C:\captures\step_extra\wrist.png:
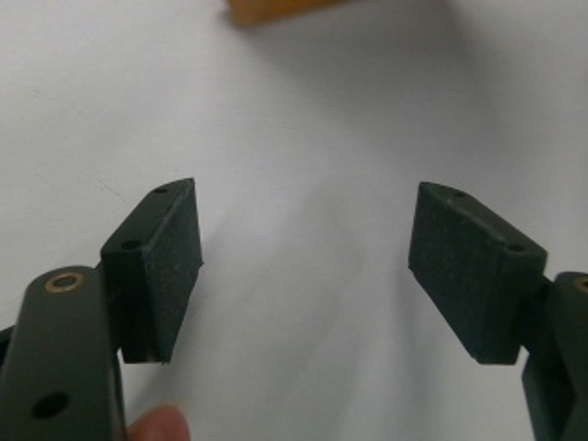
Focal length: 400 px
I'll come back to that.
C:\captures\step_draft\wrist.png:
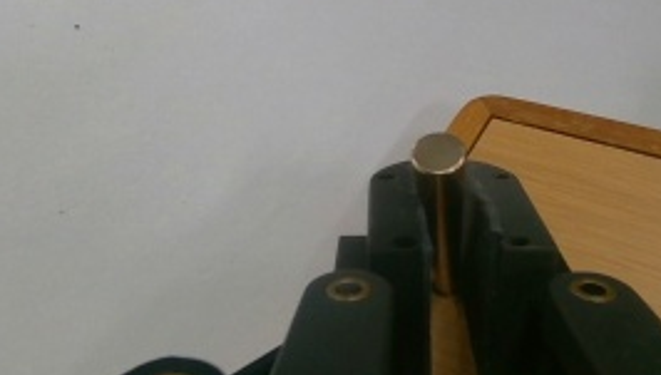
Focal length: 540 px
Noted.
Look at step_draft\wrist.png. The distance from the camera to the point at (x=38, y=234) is 126 mm.
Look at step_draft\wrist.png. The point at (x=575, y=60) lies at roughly 187 mm from the camera.
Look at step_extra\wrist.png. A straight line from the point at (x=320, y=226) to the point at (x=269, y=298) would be 30 mm long.
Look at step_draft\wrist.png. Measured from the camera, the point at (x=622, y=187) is 106 mm away.
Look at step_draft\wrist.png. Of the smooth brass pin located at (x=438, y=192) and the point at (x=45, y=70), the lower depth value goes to the smooth brass pin located at (x=438, y=192).
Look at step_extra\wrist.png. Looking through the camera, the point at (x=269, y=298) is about 118 mm away.
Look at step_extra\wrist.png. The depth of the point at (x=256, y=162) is 139 mm.
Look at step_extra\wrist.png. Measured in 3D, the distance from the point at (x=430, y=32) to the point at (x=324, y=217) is 115 mm.
